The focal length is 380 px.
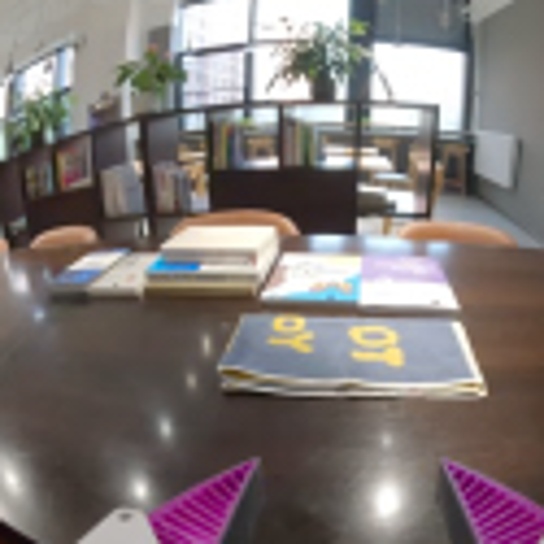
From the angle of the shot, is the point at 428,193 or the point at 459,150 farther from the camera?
the point at 459,150

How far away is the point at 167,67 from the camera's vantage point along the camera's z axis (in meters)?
1.982

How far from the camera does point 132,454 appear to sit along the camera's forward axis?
395 mm

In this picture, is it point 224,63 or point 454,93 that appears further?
point 224,63

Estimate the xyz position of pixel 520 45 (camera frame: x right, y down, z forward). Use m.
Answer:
(2.749, -2.899, 3.232)

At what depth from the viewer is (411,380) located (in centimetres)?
46.4

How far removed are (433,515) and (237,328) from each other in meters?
0.408

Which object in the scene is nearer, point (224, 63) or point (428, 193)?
point (428, 193)

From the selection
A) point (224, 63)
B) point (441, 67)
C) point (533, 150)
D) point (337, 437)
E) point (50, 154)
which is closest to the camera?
point (337, 437)

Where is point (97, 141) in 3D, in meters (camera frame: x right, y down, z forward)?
(-1.077, -0.799, 2.022)

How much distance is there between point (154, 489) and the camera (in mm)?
349

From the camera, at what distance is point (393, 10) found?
15.549 ft

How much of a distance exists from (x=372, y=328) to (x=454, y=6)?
642.5 centimetres

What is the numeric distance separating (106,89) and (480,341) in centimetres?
690.0

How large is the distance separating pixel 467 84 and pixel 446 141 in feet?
3.576

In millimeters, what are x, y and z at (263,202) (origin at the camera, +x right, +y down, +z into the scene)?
(-51, -350, 1898)

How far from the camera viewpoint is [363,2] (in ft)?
15.657

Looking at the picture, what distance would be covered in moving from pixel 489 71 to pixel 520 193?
6.834 feet

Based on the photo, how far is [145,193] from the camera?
2016 mm

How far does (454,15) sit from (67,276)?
6426 mm

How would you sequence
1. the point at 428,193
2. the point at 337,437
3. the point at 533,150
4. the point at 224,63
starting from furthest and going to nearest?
the point at 224,63 > the point at 533,150 > the point at 428,193 > the point at 337,437

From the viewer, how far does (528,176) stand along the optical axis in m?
3.524

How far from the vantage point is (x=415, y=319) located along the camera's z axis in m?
0.616
